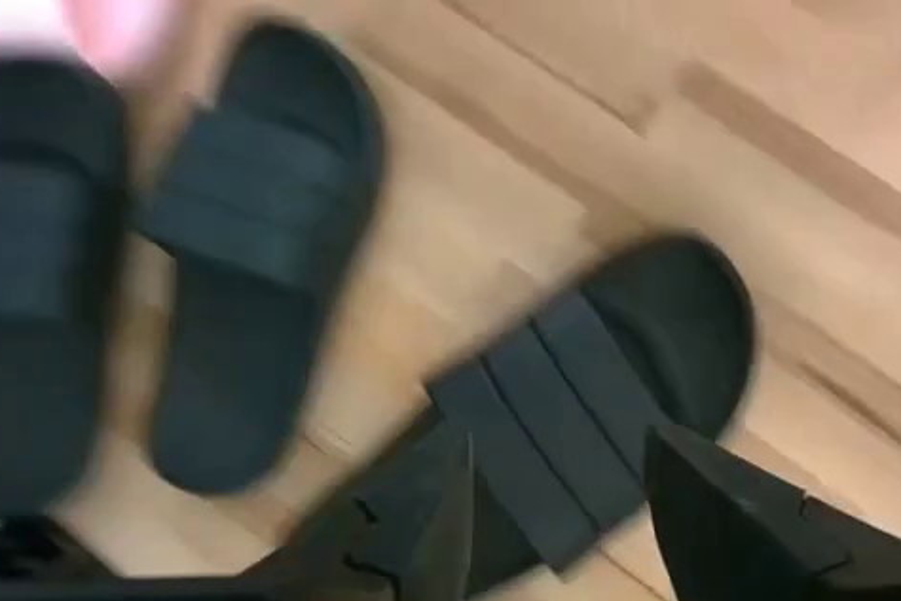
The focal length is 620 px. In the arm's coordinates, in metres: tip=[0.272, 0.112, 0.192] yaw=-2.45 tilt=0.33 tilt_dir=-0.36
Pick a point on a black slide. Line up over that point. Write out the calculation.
Black slide: pixel (587, 410)
Where the gripper would land: (602, 357)
Error right in the image ≈ -0.006 m
Error up in the image ≈ -0.023 m
Image right, in the arm's axes = (cos(yaw), sin(yaw)) = (cos(-2.45), sin(-2.45)) = (-0.770, -0.638)
Image up, in the arm's axes = (-sin(yaw), cos(yaw)) = (0.638, -0.770)
Move = error right · image right + error up · image up = -0.006 · (-0.770, -0.638) + (-0.023) · (0.638, -0.770) = (-0.010, 0.022) m
Target = tip + move = (0.272, 0.112) + (-0.010, 0.022) = (0.262, 0.134) m
Length of the move = √((-0.010)² + 0.022²) = 0.024 m
Lined up before the move (within 0.02 m)? 0.024 ≥ 0.02, so no
